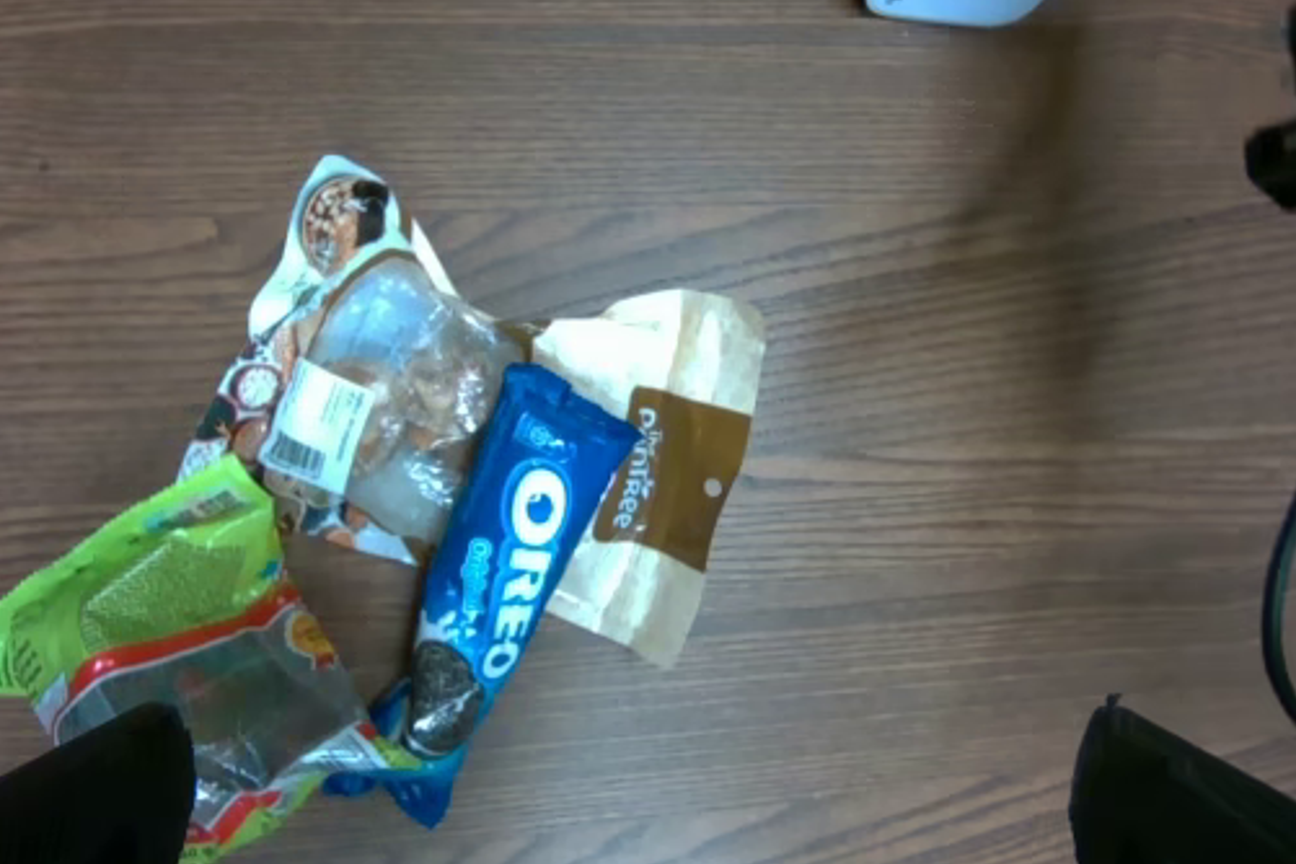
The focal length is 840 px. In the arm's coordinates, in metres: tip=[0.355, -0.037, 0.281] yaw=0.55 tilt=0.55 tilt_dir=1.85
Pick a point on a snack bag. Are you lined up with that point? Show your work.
Snack bag: pixel (161, 619)
Spot straight below the gripper: (522, 587)
Error right in the picture ~ -0.132 m
Error up in the picture ~ -0.012 m
Picture right, in the arm's axes = (cos(yaw), sin(yaw)) = (cos(0.55), sin(0.55)) = (0.853, 0.523)
Picture up, in the arm's axes = (-sin(yaw), cos(yaw)) = (-0.523, 0.853)
Move = error right * picture right + error up * picture up = -0.132 * (0.853, 0.523) + (-0.012) * (-0.523, 0.853) = (-0.106, -0.079) m
Target = tip + move = (0.355, -0.037) + (-0.106, -0.079) = (0.249, -0.116) m
Length of the move = sqrt((-0.106)**2 + (-0.079)**2) = 0.132 m
Lined up (within 0.02 m)? 0.132 >= 0.02, so no
